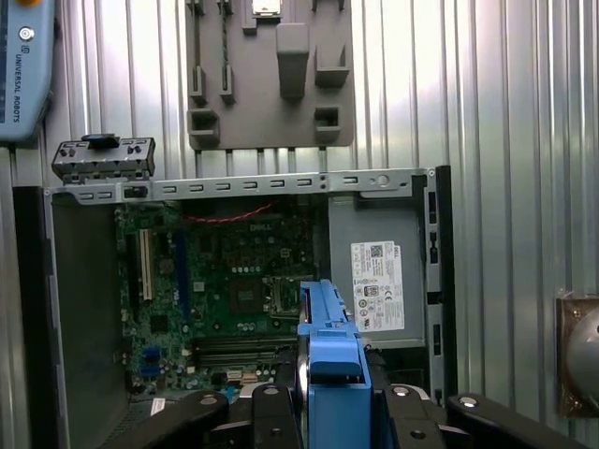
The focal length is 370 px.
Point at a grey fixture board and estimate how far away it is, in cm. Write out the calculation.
Pixel: (271, 86)
Edges: (188, 75), (351, 73)
Span in the image = sqrt((351 - 188)^2 + (75 - 73)^2) = 163 px
Physical span ≈ 19.6 cm
Distance from the camera = focal length * physical span / span in the image = 370 * 19.6 / 163 = 44.5 cm
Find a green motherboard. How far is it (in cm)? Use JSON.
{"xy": [211, 284], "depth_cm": 45.4}
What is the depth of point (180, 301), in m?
0.452
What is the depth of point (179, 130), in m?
0.468
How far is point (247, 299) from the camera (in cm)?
45.4
